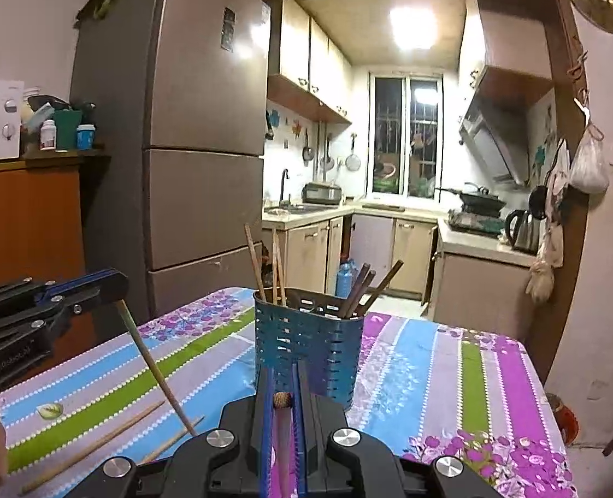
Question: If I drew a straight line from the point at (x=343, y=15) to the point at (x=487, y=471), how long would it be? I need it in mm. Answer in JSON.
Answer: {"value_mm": 2722}

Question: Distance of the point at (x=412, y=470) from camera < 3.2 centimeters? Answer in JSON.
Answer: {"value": false}

